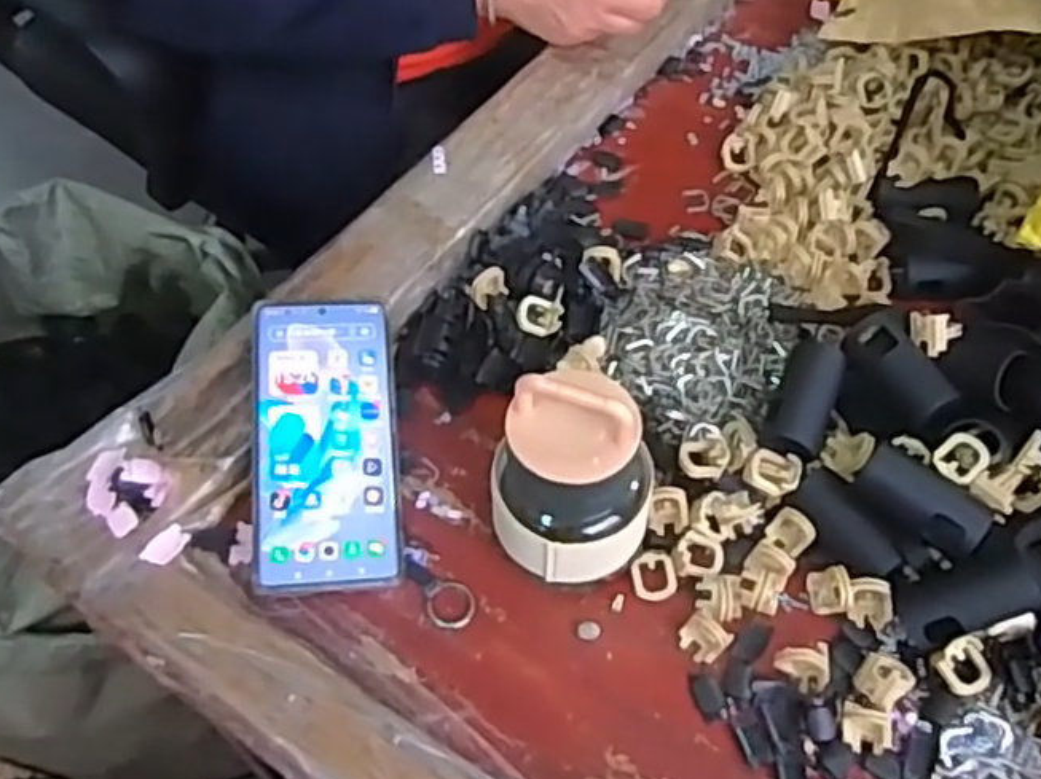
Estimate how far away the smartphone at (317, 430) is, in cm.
52.0
